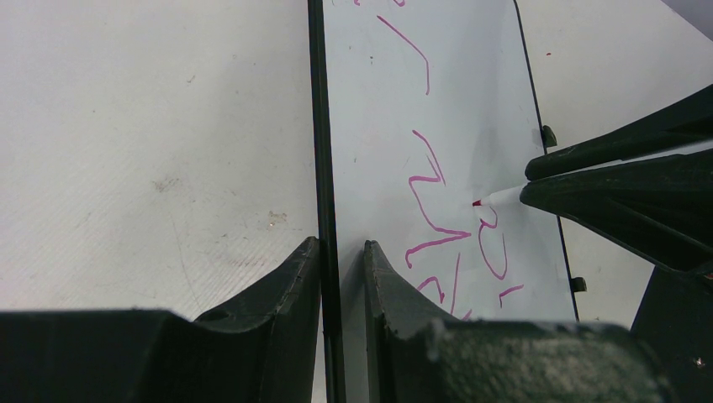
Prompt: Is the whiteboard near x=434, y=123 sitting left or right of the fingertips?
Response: Should be right.

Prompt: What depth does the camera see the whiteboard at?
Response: The whiteboard sits about 8.2 inches away.

